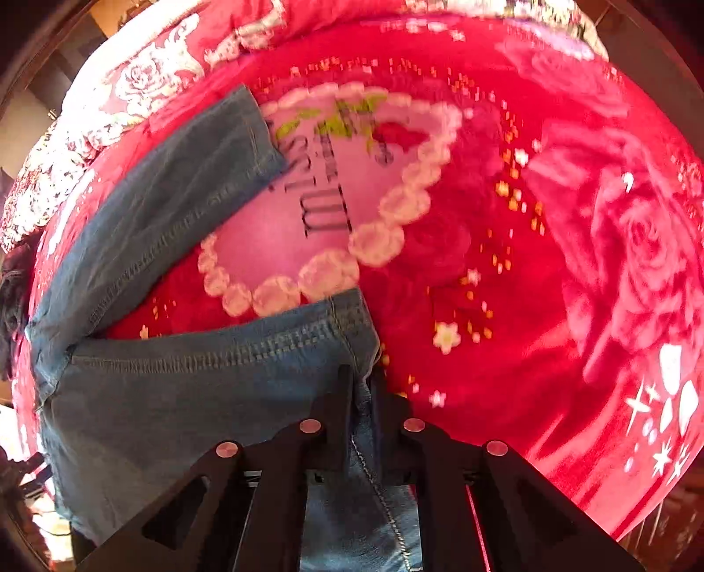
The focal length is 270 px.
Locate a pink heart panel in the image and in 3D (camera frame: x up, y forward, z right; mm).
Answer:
(308,211), at (55, 157, -30)

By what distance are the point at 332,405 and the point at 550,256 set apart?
14.0 centimetres

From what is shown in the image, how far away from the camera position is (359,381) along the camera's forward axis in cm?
11.9

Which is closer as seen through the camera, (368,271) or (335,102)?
(368,271)

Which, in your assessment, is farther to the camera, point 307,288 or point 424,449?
point 307,288

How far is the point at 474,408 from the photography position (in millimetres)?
112

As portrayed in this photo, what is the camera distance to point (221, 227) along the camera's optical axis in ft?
0.55

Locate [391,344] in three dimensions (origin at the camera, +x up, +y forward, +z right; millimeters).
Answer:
(-20, 127, 15)

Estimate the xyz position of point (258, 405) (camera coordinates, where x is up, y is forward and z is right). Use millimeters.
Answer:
(-52, 125, -51)

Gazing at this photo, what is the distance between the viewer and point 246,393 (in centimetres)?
12.7

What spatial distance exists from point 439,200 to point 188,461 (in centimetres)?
21.8

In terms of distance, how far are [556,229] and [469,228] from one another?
2.39 inches

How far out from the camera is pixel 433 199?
146 millimetres

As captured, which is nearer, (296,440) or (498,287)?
(296,440)

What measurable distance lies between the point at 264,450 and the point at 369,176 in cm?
15.7

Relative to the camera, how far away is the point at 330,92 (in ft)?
0.65

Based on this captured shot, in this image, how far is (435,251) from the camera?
13.6cm

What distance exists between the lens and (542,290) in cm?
12.2
